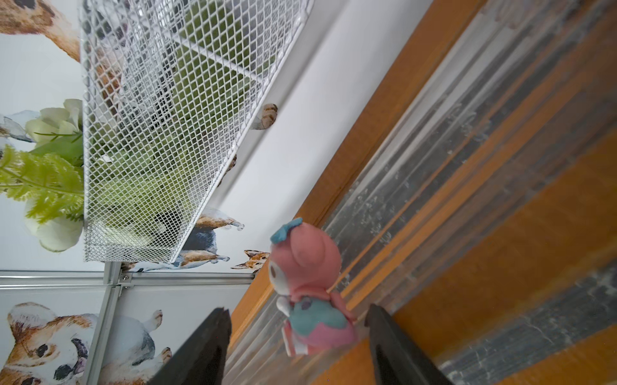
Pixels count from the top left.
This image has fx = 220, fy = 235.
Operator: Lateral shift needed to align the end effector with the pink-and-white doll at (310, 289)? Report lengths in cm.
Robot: Right: 0.4 cm
